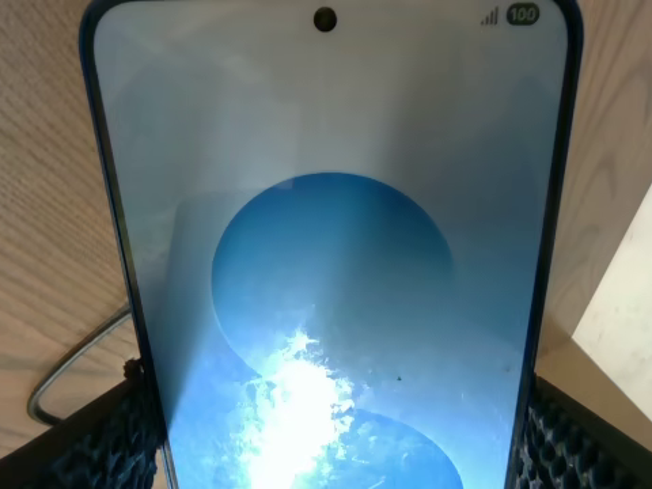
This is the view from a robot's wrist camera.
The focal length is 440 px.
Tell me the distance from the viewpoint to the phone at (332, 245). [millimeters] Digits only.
75
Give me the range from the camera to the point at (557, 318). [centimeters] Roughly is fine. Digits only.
78
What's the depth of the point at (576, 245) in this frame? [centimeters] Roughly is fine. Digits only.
53
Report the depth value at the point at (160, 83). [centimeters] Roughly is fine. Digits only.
7
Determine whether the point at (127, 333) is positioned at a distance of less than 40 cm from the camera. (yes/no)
yes
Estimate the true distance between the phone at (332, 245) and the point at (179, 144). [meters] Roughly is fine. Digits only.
0.03
